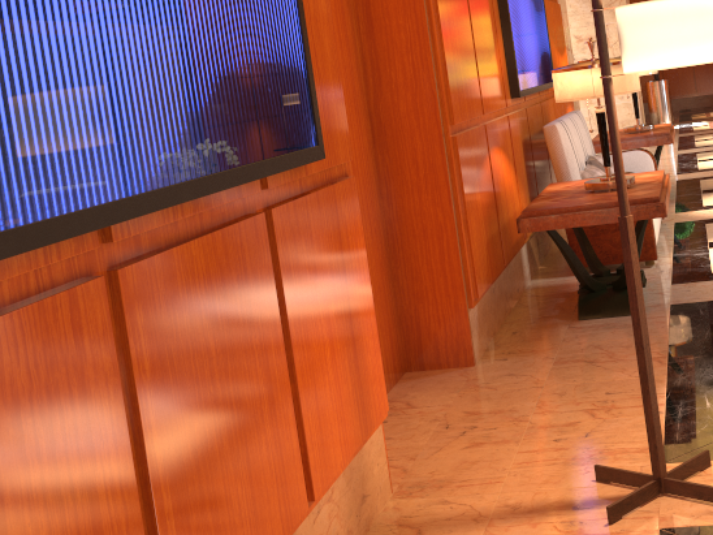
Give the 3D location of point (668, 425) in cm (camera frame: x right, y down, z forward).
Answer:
(109, 55, 403)

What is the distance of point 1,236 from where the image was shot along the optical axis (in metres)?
1.72

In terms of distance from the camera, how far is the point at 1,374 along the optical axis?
180 centimetres

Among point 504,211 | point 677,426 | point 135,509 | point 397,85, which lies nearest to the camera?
point 135,509

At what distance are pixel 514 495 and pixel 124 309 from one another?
72.2 inches

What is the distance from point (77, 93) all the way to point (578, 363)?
11.3 feet

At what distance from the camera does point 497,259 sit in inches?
230

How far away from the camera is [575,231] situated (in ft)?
21.3

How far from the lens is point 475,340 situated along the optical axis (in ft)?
17.5

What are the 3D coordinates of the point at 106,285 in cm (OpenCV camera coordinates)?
(-45, 3, 215)

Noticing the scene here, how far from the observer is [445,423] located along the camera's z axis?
4483mm

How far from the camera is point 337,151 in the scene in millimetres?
3466

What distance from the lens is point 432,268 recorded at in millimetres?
5239

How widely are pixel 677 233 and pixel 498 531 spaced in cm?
505

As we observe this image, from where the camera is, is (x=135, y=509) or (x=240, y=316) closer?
(x=135, y=509)

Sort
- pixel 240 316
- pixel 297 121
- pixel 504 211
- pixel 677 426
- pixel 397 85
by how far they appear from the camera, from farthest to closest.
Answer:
pixel 504 211
pixel 397 85
pixel 677 426
pixel 297 121
pixel 240 316

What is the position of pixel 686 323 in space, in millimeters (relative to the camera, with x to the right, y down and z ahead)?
(1557, 269, 5399)

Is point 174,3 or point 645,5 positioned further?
point 645,5

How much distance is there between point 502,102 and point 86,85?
476 centimetres

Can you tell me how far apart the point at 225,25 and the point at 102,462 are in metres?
1.03

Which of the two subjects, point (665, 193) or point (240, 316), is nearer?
point (240, 316)

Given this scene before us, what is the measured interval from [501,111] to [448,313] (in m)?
1.78

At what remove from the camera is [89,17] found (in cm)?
202
